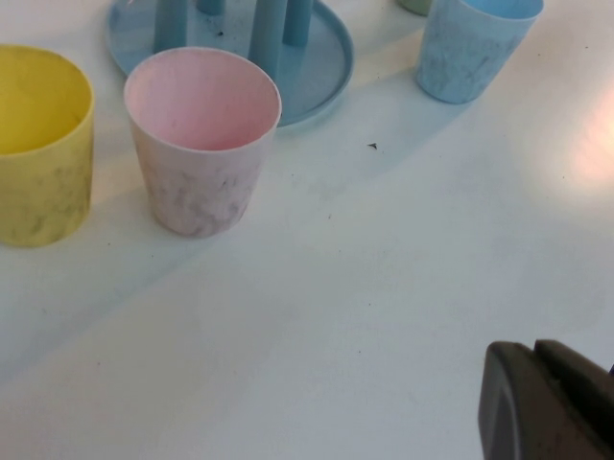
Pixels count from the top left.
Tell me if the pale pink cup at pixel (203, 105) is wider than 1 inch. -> Yes
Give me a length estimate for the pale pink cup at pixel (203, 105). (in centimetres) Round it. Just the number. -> 10
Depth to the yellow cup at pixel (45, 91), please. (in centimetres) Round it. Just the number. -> 31
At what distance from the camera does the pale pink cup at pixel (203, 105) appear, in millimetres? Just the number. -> 338
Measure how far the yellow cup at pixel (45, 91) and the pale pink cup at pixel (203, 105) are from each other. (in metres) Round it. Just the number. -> 0.08
